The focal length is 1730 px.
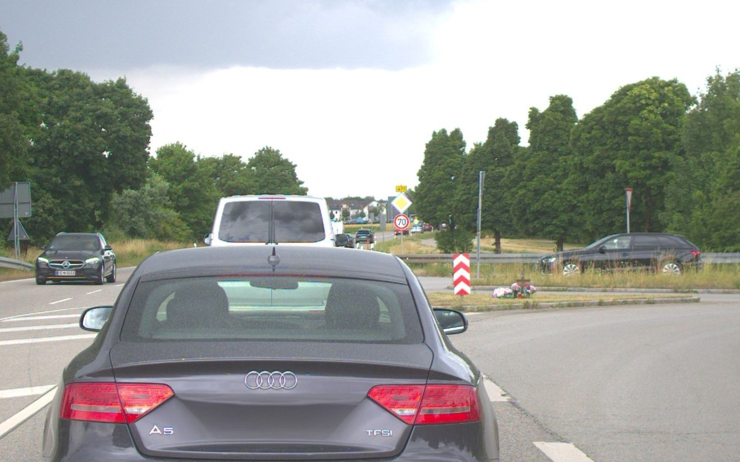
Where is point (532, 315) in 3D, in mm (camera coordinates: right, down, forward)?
(2766, 1436, 29640)

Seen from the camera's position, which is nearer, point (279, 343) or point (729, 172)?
point (279, 343)

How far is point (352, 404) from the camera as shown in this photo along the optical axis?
243 inches

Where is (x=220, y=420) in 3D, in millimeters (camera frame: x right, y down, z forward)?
(-520, 658, 6033)

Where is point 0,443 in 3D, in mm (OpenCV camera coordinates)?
(-2557, 1457, 11922)

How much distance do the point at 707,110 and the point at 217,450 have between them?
242 ft

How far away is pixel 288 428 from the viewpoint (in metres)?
6.16

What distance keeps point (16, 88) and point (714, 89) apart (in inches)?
1301

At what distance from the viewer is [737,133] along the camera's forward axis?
7707cm

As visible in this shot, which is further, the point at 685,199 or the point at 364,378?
the point at 685,199

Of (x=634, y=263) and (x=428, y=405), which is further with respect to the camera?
(x=634, y=263)

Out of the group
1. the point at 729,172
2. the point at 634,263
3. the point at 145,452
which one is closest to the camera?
the point at 145,452

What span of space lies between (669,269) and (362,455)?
40622 mm

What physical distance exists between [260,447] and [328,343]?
642mm

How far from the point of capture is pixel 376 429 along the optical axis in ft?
20.0

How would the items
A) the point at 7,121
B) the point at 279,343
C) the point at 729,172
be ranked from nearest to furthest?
the point at 279,343
the point at 7,121
the point at 729,172

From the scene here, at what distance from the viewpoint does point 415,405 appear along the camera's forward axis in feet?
20.1

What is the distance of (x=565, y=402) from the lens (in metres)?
15.0

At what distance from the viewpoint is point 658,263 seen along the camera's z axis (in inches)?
1791

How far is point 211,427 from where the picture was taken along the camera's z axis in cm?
614

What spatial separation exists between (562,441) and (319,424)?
6410 millimetres

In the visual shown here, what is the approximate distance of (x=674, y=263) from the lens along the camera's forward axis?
4528 cm

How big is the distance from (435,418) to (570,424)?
733 centimetres
